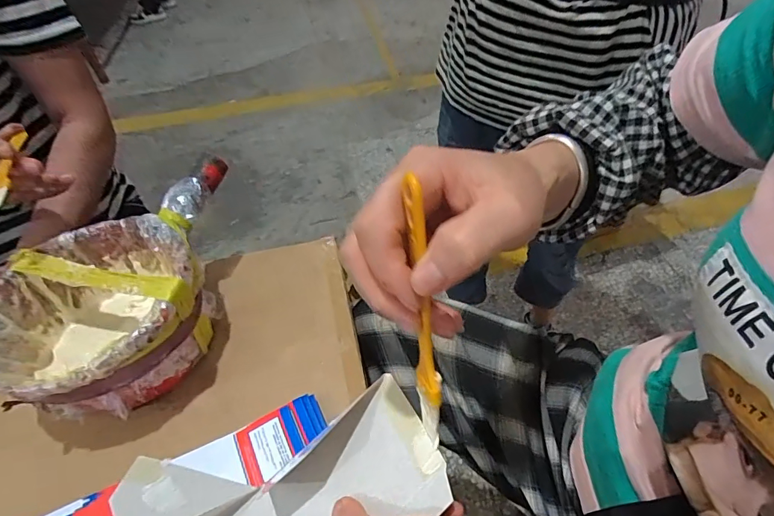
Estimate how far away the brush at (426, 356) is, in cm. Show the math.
Opposite edges: (415, 176), (430, 473)
Actual size across the line of sight ≈ 14.0 cm
Size in pixels = √((430 - 415)² + (473 - 176)²) = 297 px
Focal length ≈ 420 px
Depth = focal length × actual size / size in pixels = 420 × 14.0 / 297 = 19.8 cm
